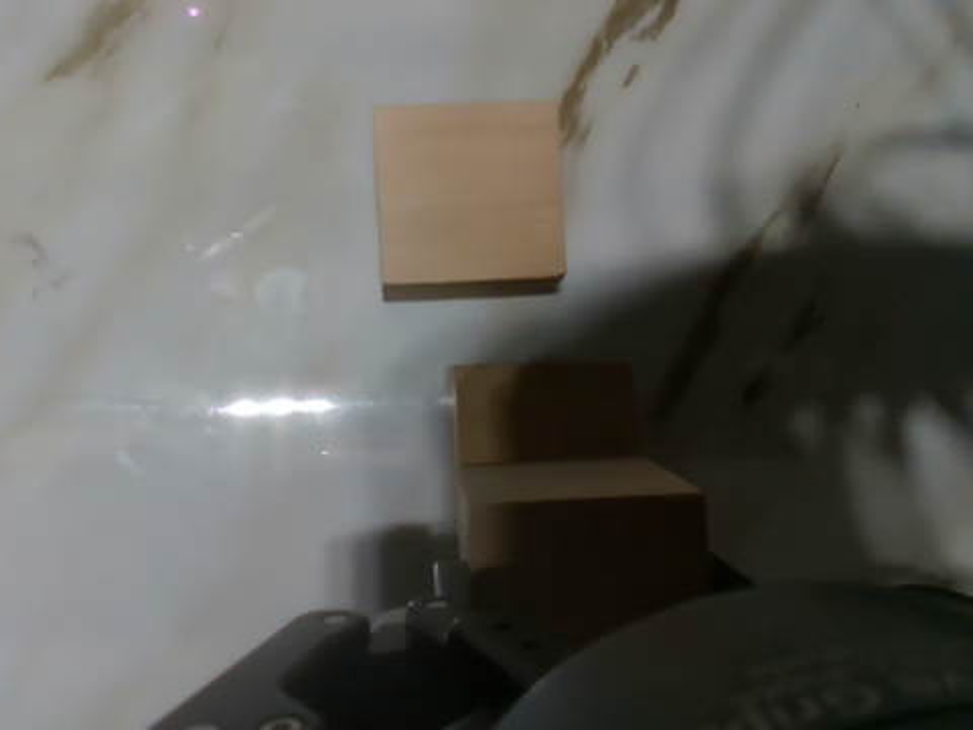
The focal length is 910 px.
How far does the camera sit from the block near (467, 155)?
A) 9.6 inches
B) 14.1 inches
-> A
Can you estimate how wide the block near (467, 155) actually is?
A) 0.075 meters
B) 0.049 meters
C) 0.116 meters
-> B
